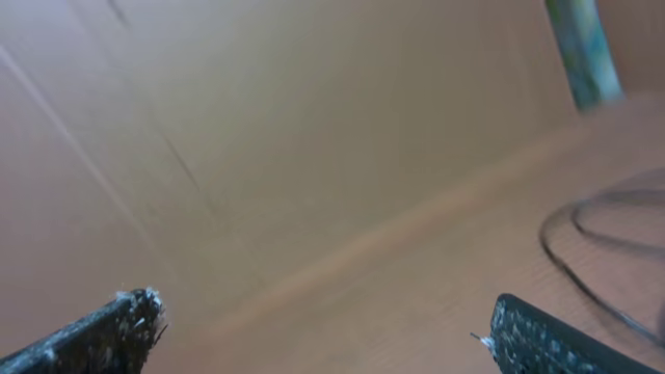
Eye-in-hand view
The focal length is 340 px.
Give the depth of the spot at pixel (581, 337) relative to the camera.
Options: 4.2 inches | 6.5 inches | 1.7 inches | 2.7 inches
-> 2.7 inches
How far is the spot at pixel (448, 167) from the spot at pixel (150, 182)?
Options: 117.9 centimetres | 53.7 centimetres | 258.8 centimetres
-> 53.7 centimetres
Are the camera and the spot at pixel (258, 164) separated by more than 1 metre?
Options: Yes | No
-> No
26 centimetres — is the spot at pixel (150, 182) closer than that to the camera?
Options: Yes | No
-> No
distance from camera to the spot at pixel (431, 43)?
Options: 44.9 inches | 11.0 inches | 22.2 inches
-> 22.2 inches
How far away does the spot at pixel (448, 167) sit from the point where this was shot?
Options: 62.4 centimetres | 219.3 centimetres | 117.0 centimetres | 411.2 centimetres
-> 62.4 centimetres
